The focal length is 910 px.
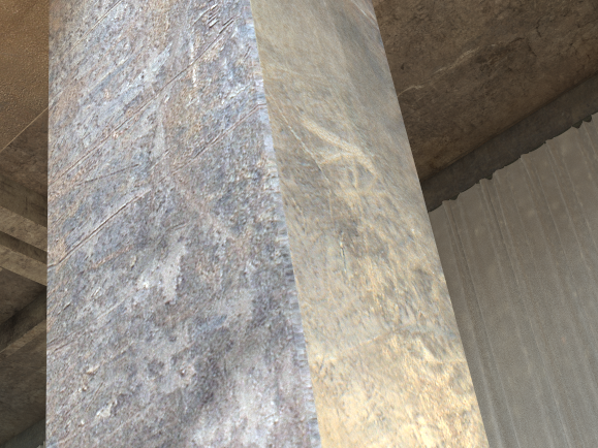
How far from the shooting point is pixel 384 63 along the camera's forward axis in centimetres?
257

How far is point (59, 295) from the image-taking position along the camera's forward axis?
2089 millimetres

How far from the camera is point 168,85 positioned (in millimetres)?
2124

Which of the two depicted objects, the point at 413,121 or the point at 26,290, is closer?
the point at 413,121

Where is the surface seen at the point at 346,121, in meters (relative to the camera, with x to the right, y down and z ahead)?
(0.11, -0.23, 2.15)

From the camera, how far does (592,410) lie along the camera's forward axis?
33.1ft

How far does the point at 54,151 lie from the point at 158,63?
0.41 m

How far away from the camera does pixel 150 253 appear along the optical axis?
1910 mm

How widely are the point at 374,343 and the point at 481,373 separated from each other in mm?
9851

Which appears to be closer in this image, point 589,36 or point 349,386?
point 349,386

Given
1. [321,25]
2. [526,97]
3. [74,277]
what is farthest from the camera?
[526,97]

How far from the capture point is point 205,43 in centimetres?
209

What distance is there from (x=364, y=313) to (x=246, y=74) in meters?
0.56

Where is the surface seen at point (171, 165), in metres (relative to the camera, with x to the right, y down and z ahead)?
(-0.27, -0.12, 1.99)

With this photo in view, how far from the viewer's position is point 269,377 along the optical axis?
153 centimetres

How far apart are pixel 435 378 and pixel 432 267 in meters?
0.35

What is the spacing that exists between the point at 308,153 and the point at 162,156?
34 centimetres

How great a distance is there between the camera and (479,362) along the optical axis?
11273 millimetres

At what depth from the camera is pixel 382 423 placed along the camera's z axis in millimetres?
1585

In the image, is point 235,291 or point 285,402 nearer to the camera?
point 285,402

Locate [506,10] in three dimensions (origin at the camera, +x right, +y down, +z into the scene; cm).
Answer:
(242, -246, 1118)

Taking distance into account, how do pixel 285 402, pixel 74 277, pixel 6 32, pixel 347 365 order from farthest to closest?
1. pixel 6 32
2. pixel 74 277
3. pixel 347 365
4. pixel 285 402

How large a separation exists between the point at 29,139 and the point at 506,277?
6.29 metres
